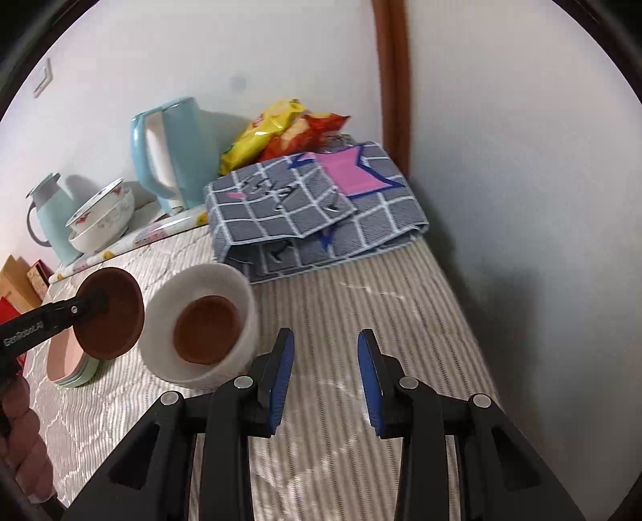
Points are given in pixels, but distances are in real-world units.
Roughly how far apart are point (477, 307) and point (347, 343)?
0.288m

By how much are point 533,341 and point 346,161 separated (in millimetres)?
357

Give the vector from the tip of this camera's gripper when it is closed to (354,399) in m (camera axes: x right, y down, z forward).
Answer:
(0.023, 0.070, 0.058)

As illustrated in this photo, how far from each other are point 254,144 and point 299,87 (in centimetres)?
17.5

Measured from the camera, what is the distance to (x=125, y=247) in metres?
0.348

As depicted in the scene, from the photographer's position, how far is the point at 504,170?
0.769 ft

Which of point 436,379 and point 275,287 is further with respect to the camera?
point 275,287

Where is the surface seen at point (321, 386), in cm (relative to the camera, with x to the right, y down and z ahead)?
(-0.4, 9.8, 19.8)

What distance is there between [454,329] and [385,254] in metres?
0.118

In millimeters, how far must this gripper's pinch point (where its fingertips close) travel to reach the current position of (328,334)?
102

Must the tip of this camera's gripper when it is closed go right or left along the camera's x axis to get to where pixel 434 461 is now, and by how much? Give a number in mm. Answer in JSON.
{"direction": "right", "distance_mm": 26}

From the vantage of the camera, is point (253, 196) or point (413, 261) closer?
point (413, 261)

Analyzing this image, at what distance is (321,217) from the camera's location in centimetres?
28.6

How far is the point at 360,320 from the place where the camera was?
9.29 inches

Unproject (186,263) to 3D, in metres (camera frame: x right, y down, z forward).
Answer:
(-0.202, -0.014, 0.318)

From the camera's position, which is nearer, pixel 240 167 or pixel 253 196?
pixel 253 196

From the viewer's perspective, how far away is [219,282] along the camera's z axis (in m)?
0.227

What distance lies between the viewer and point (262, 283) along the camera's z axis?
10.91 inches

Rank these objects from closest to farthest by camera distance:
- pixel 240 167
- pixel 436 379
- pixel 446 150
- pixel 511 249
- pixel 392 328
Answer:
1. pixel 436 379
2. pixel 392 328
3. pixel 511 249
4. pixel 446 150
5. pixel 240 167

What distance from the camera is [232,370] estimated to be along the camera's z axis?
6.70 inches

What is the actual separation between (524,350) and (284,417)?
1.064 feet

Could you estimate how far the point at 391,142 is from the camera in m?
0.496

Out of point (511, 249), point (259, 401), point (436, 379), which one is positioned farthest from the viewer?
point (511, 249)

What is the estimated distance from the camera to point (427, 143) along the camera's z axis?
0.405m

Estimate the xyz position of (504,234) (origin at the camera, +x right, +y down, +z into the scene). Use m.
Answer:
(0.245, -0.053, 0.272)

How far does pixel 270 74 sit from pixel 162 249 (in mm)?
393

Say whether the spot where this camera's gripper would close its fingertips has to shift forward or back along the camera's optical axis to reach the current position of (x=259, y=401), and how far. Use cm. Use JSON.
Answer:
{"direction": "back", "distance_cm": 5.8}
